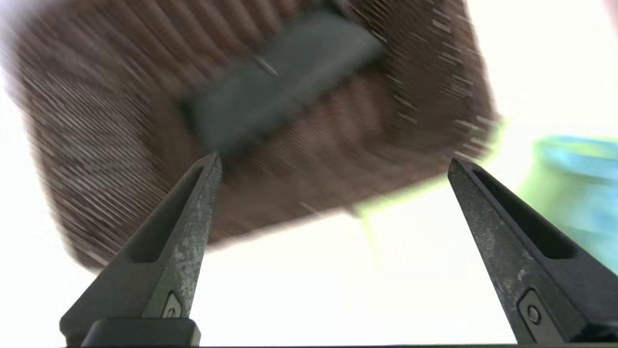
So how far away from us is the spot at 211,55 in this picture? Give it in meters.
~0.283 meters

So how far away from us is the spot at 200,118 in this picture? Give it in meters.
~0.289 meters

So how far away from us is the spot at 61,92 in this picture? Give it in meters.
~0.242 meters

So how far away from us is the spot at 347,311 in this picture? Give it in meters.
~0.291 meters

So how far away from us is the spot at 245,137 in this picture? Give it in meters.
~0.284 meters

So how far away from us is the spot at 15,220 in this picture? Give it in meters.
~0.318 meters

